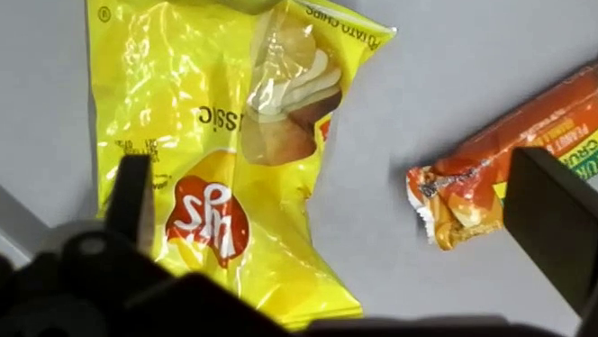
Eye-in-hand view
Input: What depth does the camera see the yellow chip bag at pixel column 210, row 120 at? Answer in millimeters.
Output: 257 mm
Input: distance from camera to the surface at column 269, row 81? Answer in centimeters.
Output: 25.8 cm
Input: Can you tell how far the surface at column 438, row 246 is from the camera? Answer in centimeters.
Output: 34.8 cm
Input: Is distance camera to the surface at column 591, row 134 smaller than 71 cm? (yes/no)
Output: yes
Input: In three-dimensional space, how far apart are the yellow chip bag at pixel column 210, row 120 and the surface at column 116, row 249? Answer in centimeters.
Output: 15.0 cm
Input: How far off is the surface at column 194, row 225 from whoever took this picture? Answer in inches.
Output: 10.6 in
